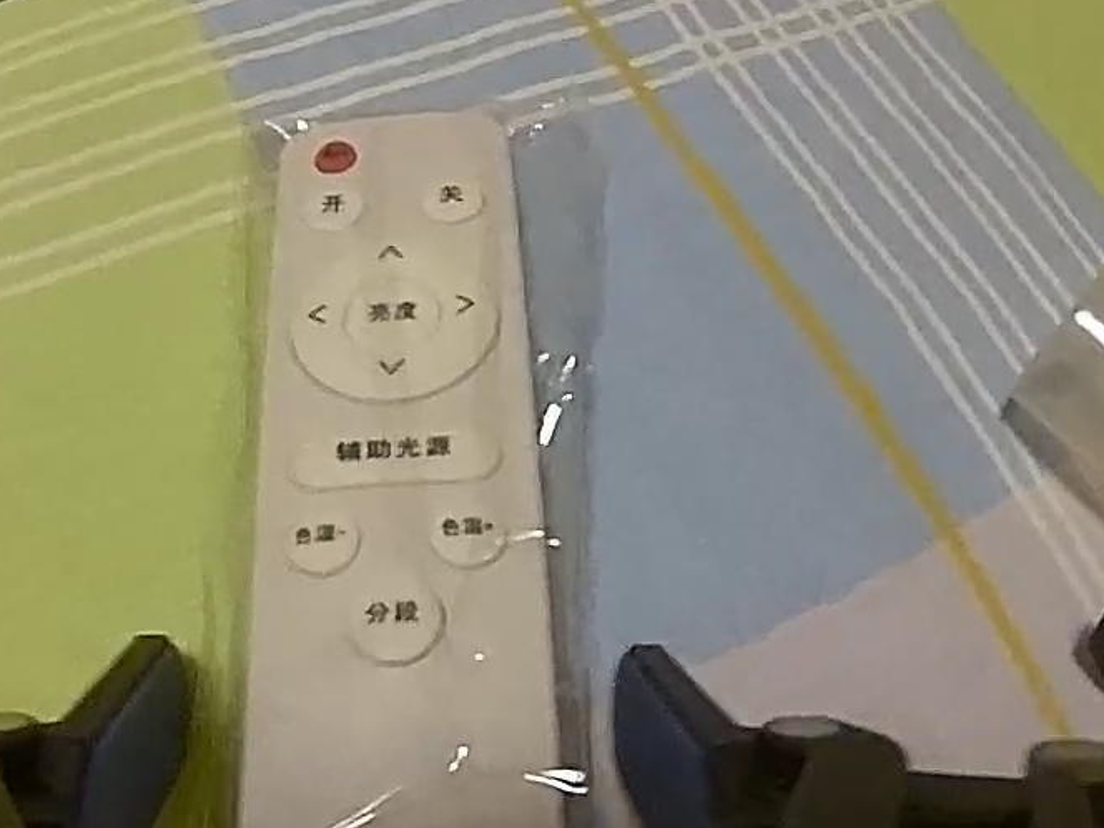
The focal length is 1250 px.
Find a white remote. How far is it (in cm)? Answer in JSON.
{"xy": [406, 785], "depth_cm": 14.1}
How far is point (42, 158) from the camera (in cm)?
21.4
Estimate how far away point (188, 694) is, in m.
0.152
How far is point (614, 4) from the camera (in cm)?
23.5
